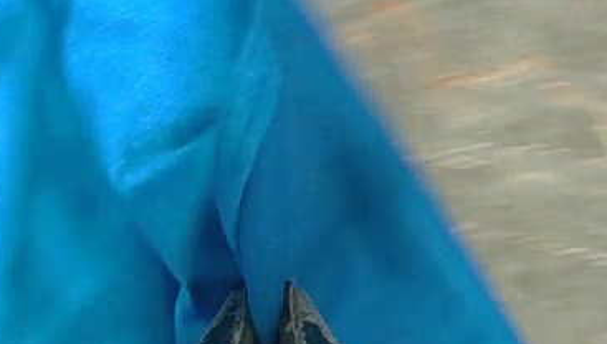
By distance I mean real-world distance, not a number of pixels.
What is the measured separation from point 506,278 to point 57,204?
0.409 feet

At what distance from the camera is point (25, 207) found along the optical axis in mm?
153

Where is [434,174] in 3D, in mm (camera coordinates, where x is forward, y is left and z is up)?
(199, -36, -1)

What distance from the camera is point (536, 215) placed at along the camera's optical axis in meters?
0.211

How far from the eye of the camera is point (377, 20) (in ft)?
0.649

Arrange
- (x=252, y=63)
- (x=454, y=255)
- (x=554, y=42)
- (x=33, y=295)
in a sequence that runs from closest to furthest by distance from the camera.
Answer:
(x=33, y=295) → (x=252, y=63) → (x=454, y=255) → (x=554, y=42)

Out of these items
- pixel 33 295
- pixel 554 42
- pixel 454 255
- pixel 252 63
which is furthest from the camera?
pixel 554 42

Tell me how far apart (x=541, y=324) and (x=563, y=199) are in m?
0.038

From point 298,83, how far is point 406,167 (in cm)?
3.8

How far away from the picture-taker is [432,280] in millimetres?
195

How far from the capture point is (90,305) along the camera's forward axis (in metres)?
0.155

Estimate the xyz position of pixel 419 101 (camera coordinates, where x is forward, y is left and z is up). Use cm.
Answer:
(20.0, -3.2, 1.9)

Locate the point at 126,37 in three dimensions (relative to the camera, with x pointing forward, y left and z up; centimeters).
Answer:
(16.5, 4.1, 3.1)

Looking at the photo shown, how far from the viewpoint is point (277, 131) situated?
0.586 ft

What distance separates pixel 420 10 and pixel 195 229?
0.090 metres

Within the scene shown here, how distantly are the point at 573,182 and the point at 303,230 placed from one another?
0.298 feet

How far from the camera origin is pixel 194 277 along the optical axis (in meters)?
0.164

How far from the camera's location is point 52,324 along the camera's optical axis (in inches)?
5.97

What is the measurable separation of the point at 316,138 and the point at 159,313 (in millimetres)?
59

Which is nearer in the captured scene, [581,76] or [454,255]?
[454,255]

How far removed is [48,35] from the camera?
16.1 cm

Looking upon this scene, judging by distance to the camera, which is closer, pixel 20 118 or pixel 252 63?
pixel 20 118

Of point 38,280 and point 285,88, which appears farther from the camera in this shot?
point 285,88
